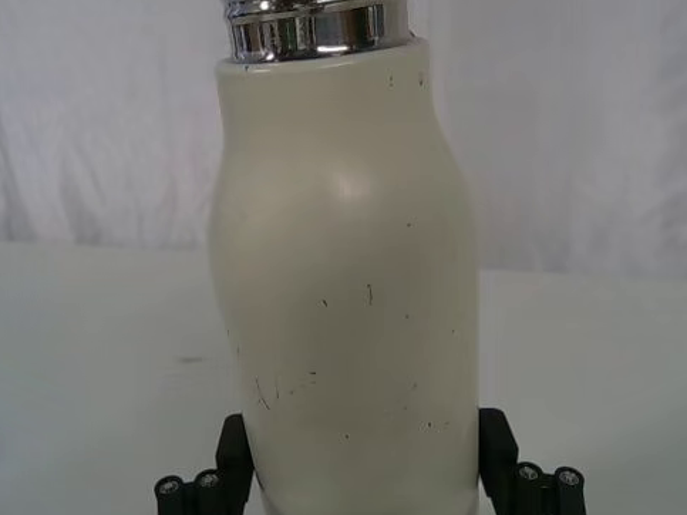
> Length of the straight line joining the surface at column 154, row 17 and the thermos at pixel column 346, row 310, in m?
0.519
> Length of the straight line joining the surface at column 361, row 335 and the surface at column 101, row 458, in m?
0.251
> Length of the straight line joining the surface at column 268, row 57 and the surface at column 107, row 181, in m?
0.585
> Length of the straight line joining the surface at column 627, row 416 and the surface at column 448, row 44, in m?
0.314
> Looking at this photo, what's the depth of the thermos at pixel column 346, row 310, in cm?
11.8
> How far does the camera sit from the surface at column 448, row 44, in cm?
46.0
